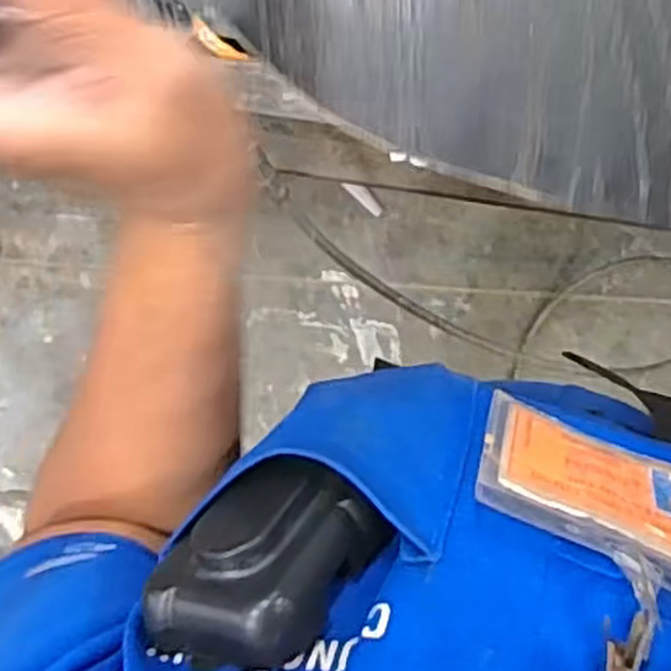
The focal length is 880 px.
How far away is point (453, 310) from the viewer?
1.413 metres

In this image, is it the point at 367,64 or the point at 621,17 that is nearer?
the point at 621,17

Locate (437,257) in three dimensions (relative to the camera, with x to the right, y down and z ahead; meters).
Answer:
(0.167, -0.126, 1.420)

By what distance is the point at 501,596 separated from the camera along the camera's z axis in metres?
0.255

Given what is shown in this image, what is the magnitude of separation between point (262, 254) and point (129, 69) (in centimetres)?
120.9

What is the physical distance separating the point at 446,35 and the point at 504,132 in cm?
4.2

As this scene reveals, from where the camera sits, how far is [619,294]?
138.7 cm

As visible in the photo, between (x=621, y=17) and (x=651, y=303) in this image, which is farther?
(x=651, y=303)

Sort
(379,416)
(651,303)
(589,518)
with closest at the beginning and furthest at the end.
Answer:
(589,518), (379,416), (651,303)

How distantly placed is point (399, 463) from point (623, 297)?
119.6 centimetres

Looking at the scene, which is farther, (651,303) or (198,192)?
(651,303)

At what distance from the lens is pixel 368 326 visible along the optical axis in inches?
56.49

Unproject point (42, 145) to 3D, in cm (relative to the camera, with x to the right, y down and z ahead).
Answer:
(-7.8, -5.1, 23.8)

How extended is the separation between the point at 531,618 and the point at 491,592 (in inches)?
0.50

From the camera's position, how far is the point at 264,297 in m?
1.454

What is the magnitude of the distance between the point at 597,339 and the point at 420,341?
0.939ft

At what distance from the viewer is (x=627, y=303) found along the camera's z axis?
4.536 feet

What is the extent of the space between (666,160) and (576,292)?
3.633ft

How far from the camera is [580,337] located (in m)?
1.393

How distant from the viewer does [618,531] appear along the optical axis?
0.268 meters

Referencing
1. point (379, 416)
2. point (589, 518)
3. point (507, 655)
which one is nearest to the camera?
point (507, 655)

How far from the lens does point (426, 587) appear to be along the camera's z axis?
0.820ft

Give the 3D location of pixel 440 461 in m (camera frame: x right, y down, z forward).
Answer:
(0.034, 0.040, 0.288)
